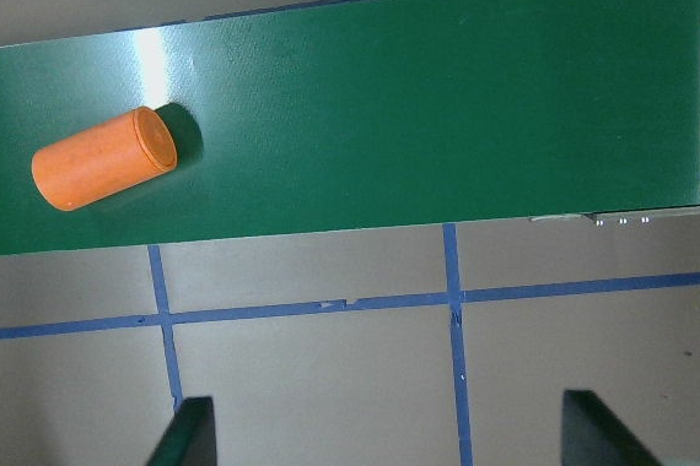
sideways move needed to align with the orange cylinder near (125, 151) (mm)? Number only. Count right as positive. -153
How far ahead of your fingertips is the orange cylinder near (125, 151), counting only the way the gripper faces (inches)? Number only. 8.6
